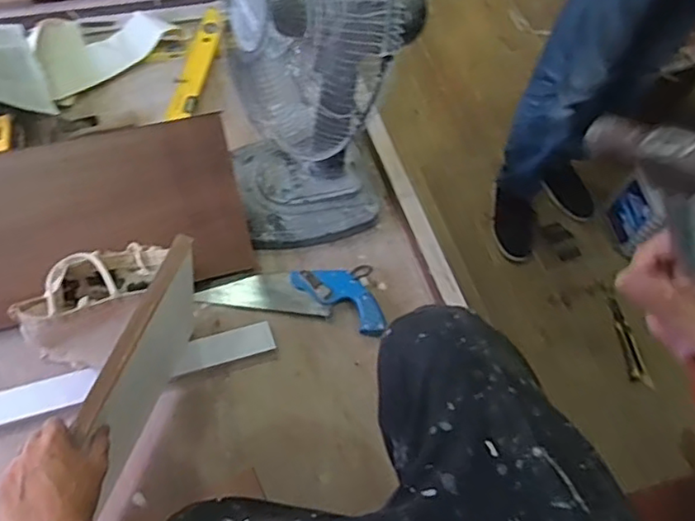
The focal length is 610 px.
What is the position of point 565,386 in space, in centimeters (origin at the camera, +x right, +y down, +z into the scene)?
(52.7, 30.5, 155.9)

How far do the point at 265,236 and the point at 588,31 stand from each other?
75.2 cm

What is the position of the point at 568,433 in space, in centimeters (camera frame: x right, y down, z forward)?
(20.1, 15.9, 59.1)

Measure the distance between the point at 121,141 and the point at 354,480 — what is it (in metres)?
0.686

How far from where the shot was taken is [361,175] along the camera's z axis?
48.40 inches

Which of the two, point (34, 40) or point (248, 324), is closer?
point (248, 324)

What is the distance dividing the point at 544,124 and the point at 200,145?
0.817m

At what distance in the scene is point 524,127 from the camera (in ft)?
4.805

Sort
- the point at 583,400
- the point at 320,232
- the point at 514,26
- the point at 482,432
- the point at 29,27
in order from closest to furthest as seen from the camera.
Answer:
the point at 482,432
the point at 320,232
the point at 29,27
the point at 583,400
the point at 514,26

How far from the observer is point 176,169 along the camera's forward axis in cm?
104.4

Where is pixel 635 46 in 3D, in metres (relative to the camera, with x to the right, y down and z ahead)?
(0.607, -0.457, 1.337)

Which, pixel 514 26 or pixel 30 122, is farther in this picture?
pixel 514 26

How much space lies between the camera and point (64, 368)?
3.156 feet

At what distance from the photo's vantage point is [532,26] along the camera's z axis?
7.142 feet

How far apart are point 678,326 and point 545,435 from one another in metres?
0.201

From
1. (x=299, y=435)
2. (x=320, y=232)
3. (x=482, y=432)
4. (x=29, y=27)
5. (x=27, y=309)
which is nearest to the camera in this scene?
(x=482, y=432)

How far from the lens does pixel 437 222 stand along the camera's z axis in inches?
66.45

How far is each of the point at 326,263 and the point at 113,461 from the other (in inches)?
19.60

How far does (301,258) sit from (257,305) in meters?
0.133

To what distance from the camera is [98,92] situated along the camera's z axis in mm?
1295

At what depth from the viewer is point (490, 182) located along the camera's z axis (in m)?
1.697

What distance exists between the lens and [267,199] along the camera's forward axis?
1140 mm

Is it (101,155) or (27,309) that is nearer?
(27,309)
